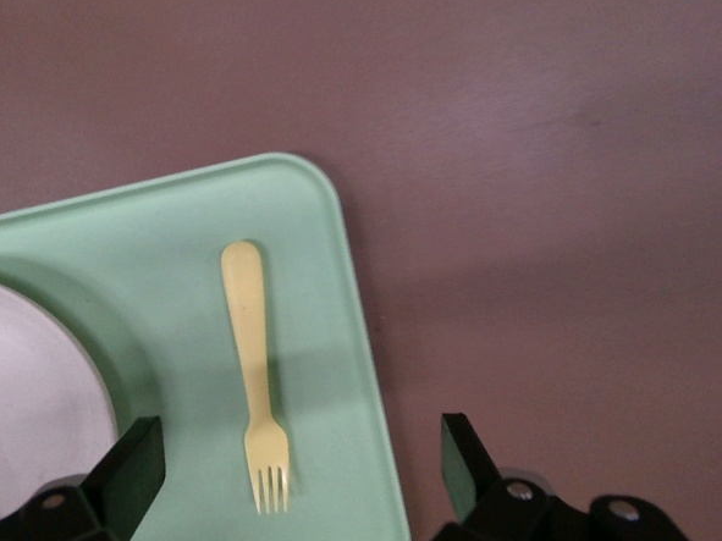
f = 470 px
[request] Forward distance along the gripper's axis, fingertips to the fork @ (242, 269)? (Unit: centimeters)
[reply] 10.2 cm.
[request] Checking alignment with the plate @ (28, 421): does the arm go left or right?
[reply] Left.
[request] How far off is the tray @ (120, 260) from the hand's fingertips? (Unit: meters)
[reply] 0.158 m.
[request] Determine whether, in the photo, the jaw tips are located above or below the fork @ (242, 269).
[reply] Below.
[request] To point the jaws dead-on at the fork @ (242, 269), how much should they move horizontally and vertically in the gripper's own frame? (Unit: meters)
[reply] 0.039 m left, 0.038 m up.
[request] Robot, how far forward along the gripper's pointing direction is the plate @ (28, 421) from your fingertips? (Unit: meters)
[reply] 0.109 m.
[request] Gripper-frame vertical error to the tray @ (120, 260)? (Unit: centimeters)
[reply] 4.2 cm up.
